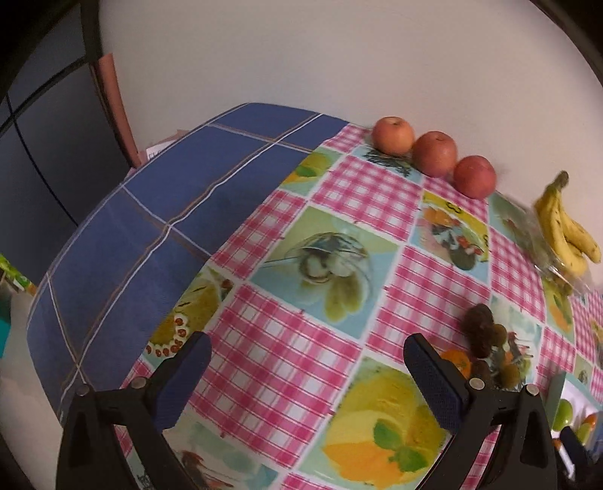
(1) Compared with the spot at pixel [198, 152], is the spot at pixel [265, 369] closer to the camera? Reply YES or NO.
Solution: YES.
(2) What is the distance between the spot at pixel [209, 113] and the spot at pixel [265, 369], measured point to point? Answer in centimeters. Number only.
Solution: 70.9
(3) The spot at pixel [406, 299] from the spot at pixel [455, 135], distance? Answer in centimeters. Number only.
Solution: 33.9
(4) Guess how far the spot at pixel [185, 292] is from the lens. Answer in centimeters. Number only.
Solution: 20.7
(5) Seen from the camera, which is farther off, the spot at pixel [406, 299] or the spot at pixel [455, 135]?
Solution: spot at pixel [455, 135]
(6) Any idea how far the spot at pixel [193, 224] is from the spot at pixel [185, 292]? Answer in centimeters. Number only.
Solution: 9.0
(7) Looking at this photo, what's the depth of the spot at pixel [209, 113]? Answer in centimeters. Number only.
Solution: 54.8
(8) how far away is the spot at pixel [193, 224] from the camera in this shot
Answer in centimeters. Number only.
Solution: 25.2
